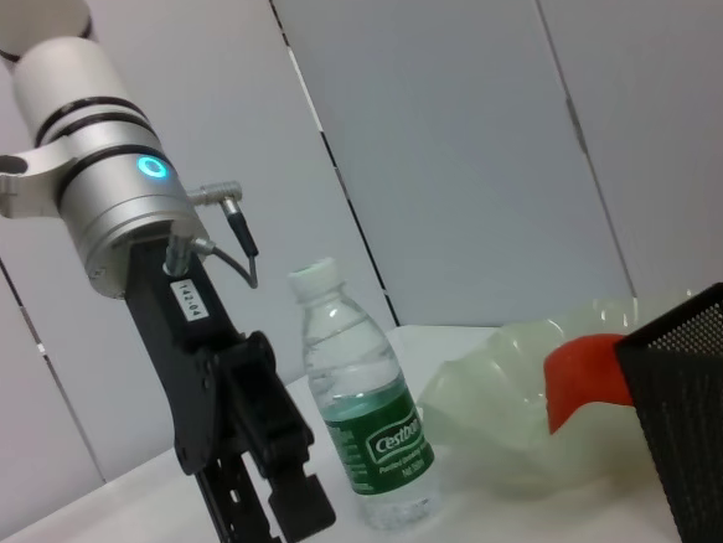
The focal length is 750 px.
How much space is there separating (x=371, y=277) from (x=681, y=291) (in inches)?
18.15

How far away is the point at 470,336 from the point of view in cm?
83.1

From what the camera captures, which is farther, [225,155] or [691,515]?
[225,155]

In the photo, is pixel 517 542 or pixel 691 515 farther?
pixel 517 542

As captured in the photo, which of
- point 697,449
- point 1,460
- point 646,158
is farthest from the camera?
point 1,460

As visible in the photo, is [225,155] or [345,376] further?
[225,155]

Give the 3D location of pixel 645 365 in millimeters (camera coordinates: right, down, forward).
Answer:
(122, 40, 322)

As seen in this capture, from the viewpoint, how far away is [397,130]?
2.745ft

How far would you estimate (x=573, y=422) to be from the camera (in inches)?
15.83

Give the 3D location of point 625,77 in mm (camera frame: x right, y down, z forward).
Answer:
(199, -146, 568)

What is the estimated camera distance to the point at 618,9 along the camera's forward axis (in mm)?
550

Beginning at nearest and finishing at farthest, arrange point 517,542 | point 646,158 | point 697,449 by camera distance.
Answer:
point 697,449 → point 517,542 → point 646,158

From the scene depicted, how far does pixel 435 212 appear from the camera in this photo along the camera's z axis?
0.839m

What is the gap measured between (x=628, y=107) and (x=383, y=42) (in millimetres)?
304

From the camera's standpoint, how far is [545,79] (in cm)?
63.4

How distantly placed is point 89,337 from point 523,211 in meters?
0.496

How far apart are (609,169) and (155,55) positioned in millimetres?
543

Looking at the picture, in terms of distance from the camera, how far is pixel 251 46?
0.935m

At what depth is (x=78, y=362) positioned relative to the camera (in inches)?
33.33

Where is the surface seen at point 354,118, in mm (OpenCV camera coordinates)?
(-9, -183, 899)

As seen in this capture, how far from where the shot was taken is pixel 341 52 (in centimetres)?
86.4

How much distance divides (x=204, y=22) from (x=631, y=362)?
0.738 metres

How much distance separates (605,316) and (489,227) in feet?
0.698
